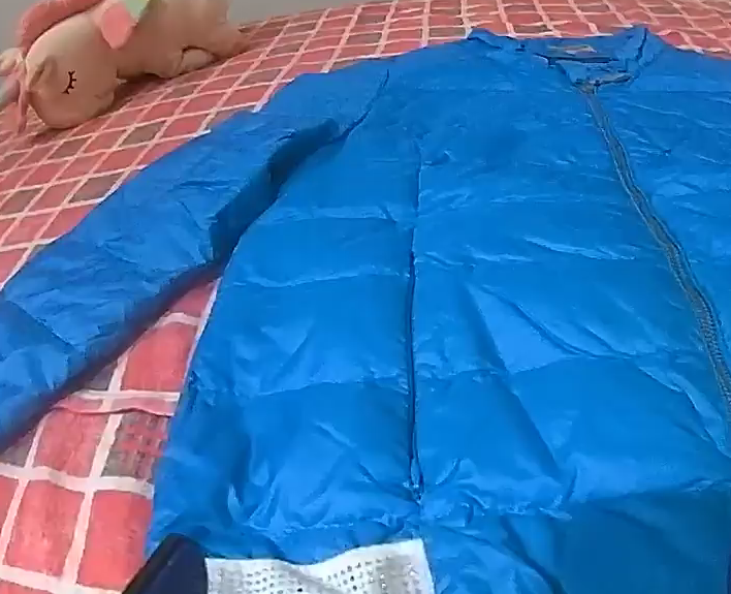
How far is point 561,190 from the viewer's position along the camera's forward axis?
1.129ft

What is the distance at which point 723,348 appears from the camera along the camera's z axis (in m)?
0.230

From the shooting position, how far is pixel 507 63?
0.515m

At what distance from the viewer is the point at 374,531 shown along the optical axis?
20.2 cm

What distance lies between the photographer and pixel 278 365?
0.270 metres

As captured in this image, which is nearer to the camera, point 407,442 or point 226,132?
point 407,442

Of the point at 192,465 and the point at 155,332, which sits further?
the point at 155,332

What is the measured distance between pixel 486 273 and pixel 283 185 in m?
0.165

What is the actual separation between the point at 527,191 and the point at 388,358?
0.474 feet

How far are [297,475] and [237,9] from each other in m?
1.224

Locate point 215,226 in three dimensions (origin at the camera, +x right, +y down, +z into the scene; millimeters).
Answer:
(-87, -41, 359)

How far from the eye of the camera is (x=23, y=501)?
0.858 feet

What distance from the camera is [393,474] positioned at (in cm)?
21.9

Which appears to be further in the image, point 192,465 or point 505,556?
point 192,465

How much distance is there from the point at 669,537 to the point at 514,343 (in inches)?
4.10

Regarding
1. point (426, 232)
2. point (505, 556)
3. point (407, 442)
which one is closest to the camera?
point (505, 556)

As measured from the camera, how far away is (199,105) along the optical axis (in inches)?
23.97

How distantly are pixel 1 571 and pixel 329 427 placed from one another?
6.69 inches

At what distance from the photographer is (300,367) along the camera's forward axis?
266 millimetres

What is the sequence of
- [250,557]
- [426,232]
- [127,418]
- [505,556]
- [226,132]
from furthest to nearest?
[226,132] → [426,232] → [127,418] → [250,557] → [505,556]

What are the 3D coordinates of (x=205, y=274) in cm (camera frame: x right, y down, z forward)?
(-9.1, -1.4, 35.4)

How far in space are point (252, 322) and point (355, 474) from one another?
103 mm

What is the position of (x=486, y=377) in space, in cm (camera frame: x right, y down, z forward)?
(4.8, 3.2, 24.6)
